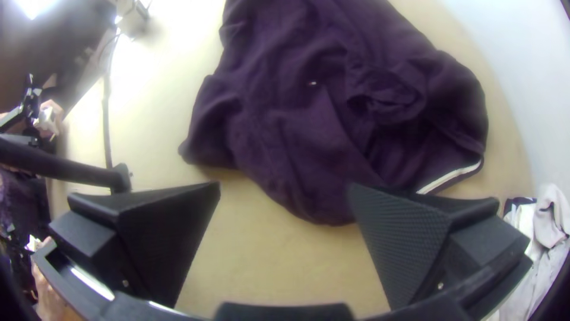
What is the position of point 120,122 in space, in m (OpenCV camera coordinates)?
(-0.278, -0.023, 0.261)

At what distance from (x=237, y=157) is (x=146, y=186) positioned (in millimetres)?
150

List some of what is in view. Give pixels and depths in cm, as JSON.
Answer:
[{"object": "shirt", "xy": [285, 131], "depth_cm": 21.2}]

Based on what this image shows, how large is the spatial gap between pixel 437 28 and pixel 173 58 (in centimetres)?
50.2

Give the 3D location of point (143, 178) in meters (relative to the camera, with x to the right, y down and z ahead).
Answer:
(-0.201, 0.060, 0.234)

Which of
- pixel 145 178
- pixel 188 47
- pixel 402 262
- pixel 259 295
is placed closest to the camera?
pixel 402 262

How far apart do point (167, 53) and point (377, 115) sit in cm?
34.0

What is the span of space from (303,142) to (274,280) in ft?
0.543

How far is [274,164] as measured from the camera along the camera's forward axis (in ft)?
0.668

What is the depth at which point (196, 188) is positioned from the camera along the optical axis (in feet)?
0.262

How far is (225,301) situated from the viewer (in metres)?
0.186

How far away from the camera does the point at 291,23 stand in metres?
0.264

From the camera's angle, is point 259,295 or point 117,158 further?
point 117,158

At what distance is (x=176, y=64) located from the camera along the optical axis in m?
0.280

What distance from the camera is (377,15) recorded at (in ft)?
0.919

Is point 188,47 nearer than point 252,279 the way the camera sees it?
No

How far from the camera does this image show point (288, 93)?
9.17 inches

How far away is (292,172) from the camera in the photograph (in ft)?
0.653
